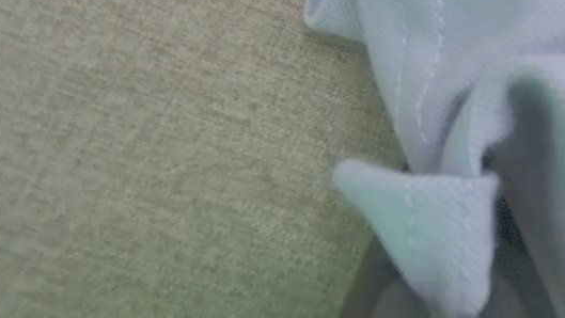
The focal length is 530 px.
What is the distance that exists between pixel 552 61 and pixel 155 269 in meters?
0.08

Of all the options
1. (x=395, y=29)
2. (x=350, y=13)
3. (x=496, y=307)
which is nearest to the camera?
(x=496, y=307)

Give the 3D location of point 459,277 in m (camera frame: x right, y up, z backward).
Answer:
(0.023, -0.016, -0.067)

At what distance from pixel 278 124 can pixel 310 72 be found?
0.01 m

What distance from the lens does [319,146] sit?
0.11m

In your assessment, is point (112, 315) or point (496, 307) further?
point (112, 315)

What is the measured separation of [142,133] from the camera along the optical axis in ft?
0.37

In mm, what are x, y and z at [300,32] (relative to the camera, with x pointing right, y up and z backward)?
(4, 29, -120)

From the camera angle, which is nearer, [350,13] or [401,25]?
[401,25]

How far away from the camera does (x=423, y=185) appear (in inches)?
2.74

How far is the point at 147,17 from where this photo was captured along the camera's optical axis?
11.9 cm

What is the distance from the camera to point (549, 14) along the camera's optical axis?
0.228 ft

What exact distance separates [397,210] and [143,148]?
0.191ft

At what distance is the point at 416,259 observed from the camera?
0.230ft

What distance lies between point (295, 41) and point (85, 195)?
51mm

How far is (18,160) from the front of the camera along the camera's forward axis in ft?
0.36

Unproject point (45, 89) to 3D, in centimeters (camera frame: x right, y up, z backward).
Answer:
(-4.4, 1.4, -11.4)

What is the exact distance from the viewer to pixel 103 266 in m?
0.10

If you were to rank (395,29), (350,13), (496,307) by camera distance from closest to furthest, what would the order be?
(496,307)
(395,29)
(350,13)

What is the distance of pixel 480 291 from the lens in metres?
0.07

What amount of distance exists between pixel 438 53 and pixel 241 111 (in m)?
0.05

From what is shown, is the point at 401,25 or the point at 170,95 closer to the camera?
the point at 401,25
